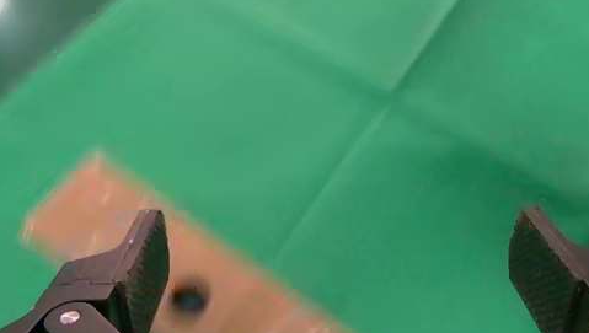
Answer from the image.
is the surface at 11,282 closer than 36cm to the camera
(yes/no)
No
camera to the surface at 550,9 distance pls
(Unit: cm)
Approx. 71.0cm
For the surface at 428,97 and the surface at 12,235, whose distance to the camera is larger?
The surface at 428,97
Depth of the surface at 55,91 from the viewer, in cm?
Approx. 55.3cm
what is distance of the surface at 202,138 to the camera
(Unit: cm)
Approx. 55.5cm
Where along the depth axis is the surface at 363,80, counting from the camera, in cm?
Approx. 61.7cm
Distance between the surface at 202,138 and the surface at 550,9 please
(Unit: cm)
Approx. 49.3cm
